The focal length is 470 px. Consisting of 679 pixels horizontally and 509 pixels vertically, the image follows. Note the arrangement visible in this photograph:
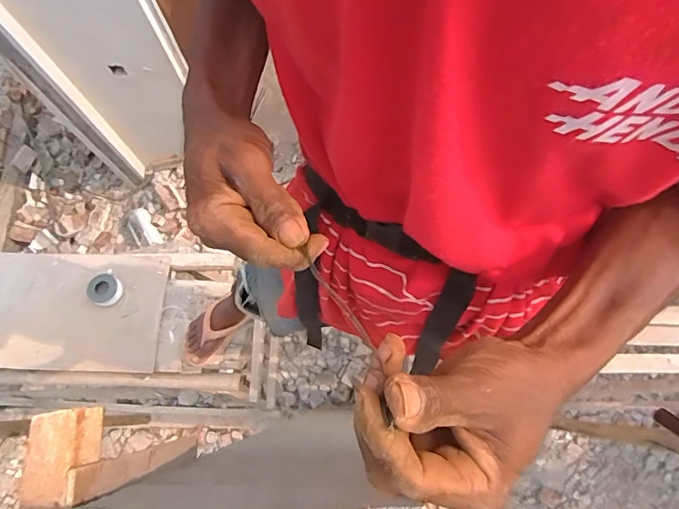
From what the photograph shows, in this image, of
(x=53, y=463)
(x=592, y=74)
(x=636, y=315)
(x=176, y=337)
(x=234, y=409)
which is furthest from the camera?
(x=234, y=409)

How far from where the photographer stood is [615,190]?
271 mm

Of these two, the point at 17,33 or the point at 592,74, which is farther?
the point at 17,33

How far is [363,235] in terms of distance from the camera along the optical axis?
395 millimetres

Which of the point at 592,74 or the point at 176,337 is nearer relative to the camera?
the point at 592,74

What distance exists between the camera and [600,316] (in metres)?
0.28

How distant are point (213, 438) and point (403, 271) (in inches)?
98.68

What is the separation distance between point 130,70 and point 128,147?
18.15 inches

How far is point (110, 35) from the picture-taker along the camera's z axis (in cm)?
190.9

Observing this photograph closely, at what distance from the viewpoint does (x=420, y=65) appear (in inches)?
8.53

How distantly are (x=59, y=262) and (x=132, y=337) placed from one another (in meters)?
0.30

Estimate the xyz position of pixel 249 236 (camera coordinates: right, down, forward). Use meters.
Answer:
(-0.054, -0.010, 0.283)

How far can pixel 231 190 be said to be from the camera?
0.29 metres

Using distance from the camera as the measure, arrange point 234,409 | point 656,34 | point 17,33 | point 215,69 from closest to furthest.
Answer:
1. point 656,34
2. point 215,69
3. point 17,33
4. point 234,409

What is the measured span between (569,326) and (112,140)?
99.65 inches

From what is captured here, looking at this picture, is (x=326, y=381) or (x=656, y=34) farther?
(x=326, y=381)

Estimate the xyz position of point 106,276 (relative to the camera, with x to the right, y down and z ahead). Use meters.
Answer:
(-0.632, 0.060, 1.270)

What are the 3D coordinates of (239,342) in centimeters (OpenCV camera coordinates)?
(-27.0, 24.0, 126.1)

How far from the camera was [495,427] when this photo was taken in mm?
223

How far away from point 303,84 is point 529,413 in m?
0.24

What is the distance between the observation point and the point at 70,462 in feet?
1.21

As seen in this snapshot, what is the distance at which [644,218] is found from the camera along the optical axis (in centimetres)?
31.1

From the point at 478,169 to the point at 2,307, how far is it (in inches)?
55.54
